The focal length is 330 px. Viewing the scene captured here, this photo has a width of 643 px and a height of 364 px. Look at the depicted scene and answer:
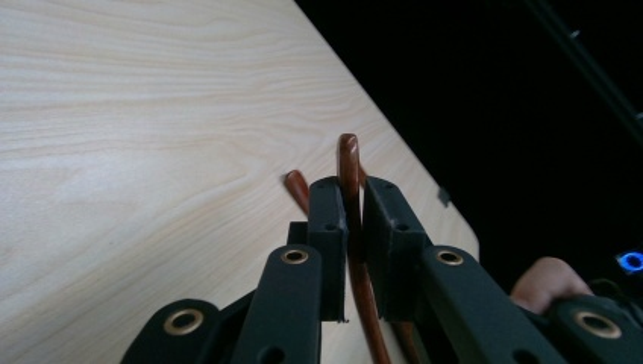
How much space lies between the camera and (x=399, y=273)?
77 millimetres

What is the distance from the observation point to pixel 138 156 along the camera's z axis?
152mm

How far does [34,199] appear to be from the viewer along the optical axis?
0.112 metres

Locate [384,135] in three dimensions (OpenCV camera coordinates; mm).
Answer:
(84, -62, 442)

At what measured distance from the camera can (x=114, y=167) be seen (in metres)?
0.140

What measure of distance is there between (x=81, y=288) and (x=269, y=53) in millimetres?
273

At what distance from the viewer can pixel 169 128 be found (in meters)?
0.176

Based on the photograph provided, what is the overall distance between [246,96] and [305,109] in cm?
7.5

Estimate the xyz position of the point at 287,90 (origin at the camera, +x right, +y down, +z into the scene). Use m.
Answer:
(-0.032, -0.086, 0.307)

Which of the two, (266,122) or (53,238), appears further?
(266,122)

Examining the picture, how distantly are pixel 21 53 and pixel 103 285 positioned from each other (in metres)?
0.108

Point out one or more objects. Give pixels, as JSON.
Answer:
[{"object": "red-brown handle", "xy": [349, 188]}]

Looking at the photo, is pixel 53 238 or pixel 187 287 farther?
pixel 187 287

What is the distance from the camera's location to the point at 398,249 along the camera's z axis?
7.5 centimetres

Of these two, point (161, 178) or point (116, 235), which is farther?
point (161, 178)

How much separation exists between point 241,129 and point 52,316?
0.146 metres

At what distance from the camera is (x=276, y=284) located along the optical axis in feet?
0.201

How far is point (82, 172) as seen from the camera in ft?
0.424
